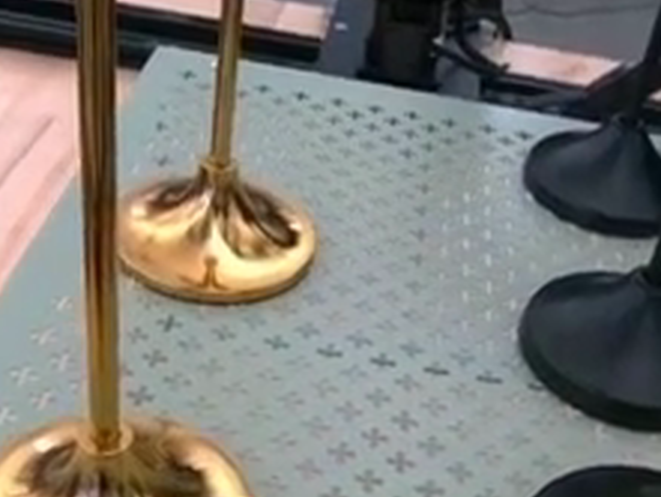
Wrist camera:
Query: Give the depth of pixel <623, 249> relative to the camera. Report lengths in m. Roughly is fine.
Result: Around 0.36 meters.
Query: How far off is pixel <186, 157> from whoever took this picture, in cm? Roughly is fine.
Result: Around 37 centimeters.
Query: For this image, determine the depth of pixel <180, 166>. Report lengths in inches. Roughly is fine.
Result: Around 14 inches.
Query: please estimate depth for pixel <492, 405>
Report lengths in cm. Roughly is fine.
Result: Around 28 centimeters.
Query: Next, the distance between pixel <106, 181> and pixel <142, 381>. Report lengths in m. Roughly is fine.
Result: Around 0.11 meters.
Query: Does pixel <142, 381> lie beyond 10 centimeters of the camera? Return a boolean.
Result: True
